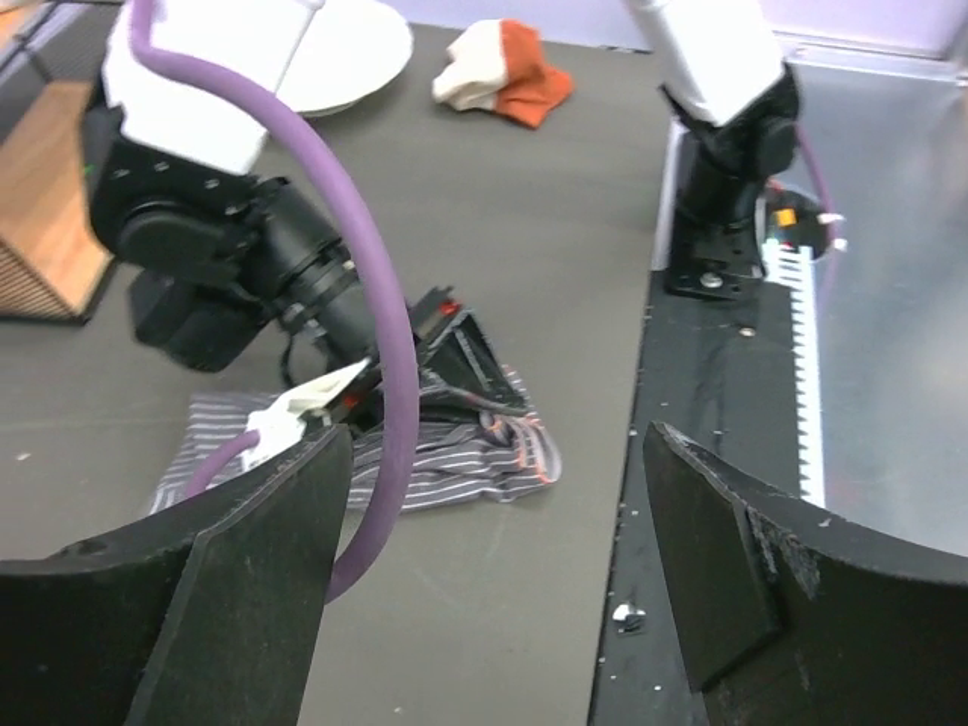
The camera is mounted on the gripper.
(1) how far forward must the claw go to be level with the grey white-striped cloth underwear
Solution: 123 mm
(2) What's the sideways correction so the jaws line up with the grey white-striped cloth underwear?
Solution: right 3 mm
